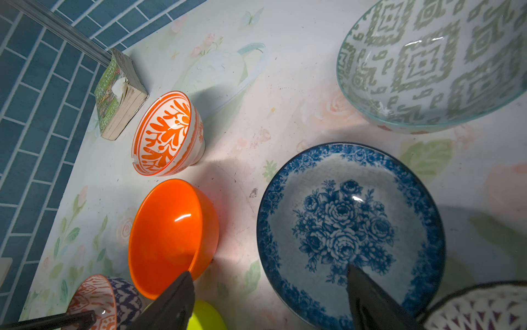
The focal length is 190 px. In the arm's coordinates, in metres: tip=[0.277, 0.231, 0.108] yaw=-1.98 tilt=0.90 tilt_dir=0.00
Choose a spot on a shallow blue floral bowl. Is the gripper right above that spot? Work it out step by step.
Shallow blue floral bowl: pixel (348, 209)
Spot straight below the gripper: (308, 262)
Gap right in the picture ≈ 0.038 m
Gap up in the picture ≈ 0.041 m
Picture right, in the arm's axes = (cos(yaw), sin(yaw)) = (cos(-1.98), sin(-1.98)) = (-0.398, -0.917)
Picture up, in the arm's axes = (-sin(yaw), cos(yaw)) = (0.917, -0.398)
Move = gap right × picture right + gap up × picture up = 0.038 × (-0.398, -0.917) + 0.041 × (0.917, -0.398) = (0.022, -0.051) m
Goal = tip + move = (0.277, 0.231) + (0.022, -0.051) = (0.299, 0.180) m
Length of the move = √(0.022² + (-0.051)²) = 0.056 m
Lined up (within 0.02 m)? 0.056 ≥ 0.02, so no
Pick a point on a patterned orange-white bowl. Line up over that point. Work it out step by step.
Patterned orange-white bowl: pixel (169, 143)
Spot straight below the gripper: (308, 262)
Gap right in the picture ≈ -0.199 m
Gap up in the picture ≈ 0.145 m
Picture right, in the arm's axes = (cos(yaw), sin(yaw)) = (cos(-1.98), sin(-1.98)) = (-0.398, -0.917)
Picture up, in the arm's axes = (-sin(yaw), cos(yaw)) = (0.917, -0.398)
Move = gap right × picture right + gap up × picture up = -0.199 × (-0.398, -0.917) + 0.145 × (0.917, -0.398) = (0.212, 0.125) m
Goal = tip + move = (0.277, 0.231) + (0.212, 0.125) = (0.489, 0.356) m
Length of the move = √(0.212² + 0.125²) = 0.246 m
Lined up already (within 0.02 m)? 0.246 ≥ 0.02, so no
